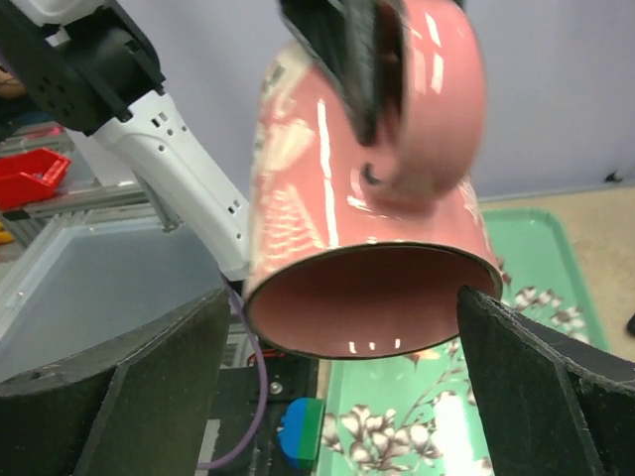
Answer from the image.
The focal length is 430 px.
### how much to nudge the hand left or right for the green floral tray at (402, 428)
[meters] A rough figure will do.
Right 0.06 m.

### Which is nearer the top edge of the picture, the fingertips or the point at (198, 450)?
The fingertips.

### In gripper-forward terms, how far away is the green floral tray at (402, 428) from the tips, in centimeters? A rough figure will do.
Roughly 9 cm.

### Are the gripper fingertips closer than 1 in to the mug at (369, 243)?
No.

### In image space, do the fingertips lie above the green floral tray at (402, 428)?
Yes.

